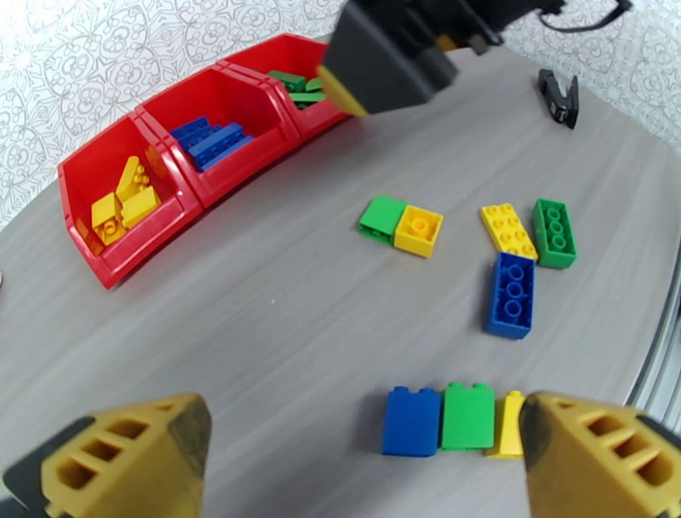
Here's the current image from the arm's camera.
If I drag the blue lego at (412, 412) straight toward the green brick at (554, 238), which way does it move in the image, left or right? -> Right
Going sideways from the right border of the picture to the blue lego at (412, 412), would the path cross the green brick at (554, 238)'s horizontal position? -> Yes
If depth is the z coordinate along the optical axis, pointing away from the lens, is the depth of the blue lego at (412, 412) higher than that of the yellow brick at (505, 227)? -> No
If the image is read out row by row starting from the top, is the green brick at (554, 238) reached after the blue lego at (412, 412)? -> No
